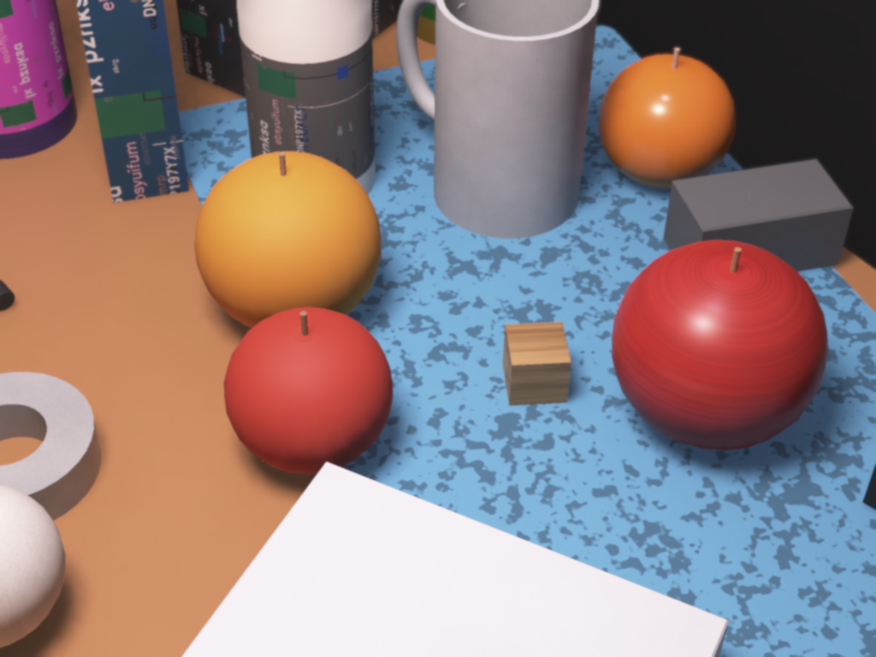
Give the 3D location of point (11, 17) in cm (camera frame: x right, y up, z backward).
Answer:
(-19.6, 14.3, -65.2)

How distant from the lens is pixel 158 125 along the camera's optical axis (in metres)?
0.651

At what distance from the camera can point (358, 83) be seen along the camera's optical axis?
630mm

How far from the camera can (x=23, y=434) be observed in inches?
22.16

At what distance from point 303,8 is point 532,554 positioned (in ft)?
0.838

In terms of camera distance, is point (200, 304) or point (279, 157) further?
point (200, 304)

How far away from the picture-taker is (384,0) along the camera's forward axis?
77.4 cm

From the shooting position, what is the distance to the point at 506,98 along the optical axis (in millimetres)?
604

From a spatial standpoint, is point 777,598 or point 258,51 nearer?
point 777,598

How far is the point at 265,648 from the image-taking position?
0.461 metres

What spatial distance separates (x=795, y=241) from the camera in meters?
0.627

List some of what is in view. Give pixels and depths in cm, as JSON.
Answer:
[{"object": "block", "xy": [764, 212], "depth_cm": 61.7}, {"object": "cube", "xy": [536, 364], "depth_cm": 56.3}]

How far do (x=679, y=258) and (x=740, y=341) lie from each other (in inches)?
1.75

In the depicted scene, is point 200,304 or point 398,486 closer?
point 398,486

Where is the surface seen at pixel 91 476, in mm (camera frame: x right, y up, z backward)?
(-133, -57, -544)

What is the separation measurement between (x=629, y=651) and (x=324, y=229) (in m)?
0.206

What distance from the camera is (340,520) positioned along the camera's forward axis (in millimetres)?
500

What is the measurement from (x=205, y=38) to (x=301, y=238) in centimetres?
21.4
